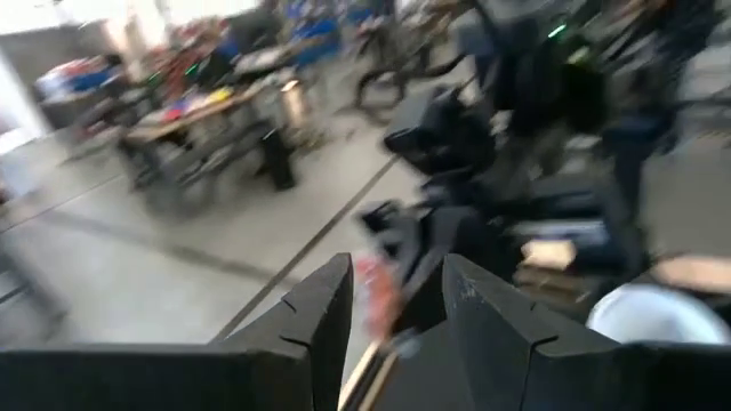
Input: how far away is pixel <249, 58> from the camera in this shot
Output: Depth: 428.3 cm.
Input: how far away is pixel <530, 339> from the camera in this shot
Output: Depth: 6.2 cm.
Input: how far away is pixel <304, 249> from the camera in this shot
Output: Depth: 263.5 cm.
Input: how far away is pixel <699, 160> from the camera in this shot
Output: Depth: 256.0 cm.
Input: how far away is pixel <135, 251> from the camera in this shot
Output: Depth: 304.9 cm.
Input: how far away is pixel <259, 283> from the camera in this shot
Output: Depth: 238.9 cm.
